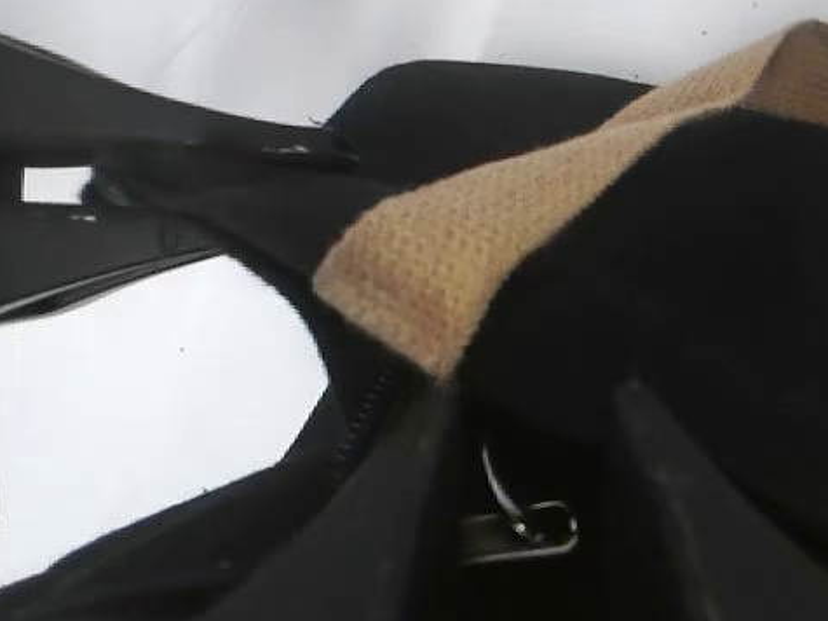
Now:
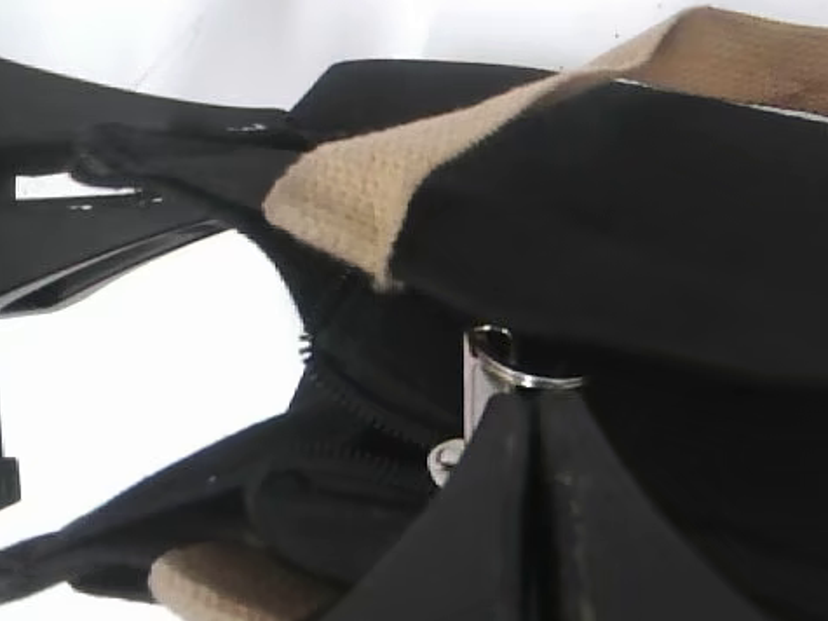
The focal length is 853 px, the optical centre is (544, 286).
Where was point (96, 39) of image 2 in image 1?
out of view
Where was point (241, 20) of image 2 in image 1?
out of view
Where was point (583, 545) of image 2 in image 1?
on the gripper
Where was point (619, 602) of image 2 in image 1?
on the gripper
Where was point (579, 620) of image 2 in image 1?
on the gripper
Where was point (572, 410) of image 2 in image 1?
on the gripper
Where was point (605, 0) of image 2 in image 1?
out of view
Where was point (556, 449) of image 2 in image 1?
on the gripper
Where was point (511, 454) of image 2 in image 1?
on the gripper
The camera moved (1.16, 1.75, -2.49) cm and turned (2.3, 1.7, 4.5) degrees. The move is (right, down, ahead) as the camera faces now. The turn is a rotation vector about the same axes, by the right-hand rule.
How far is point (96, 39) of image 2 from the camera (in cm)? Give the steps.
In image 1: out of view, so can't triangulate
Depth: about 36.4 cm
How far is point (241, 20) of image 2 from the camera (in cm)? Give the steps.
In image 1: out of view, so can't triangulate
Depth: about 34.6 cm
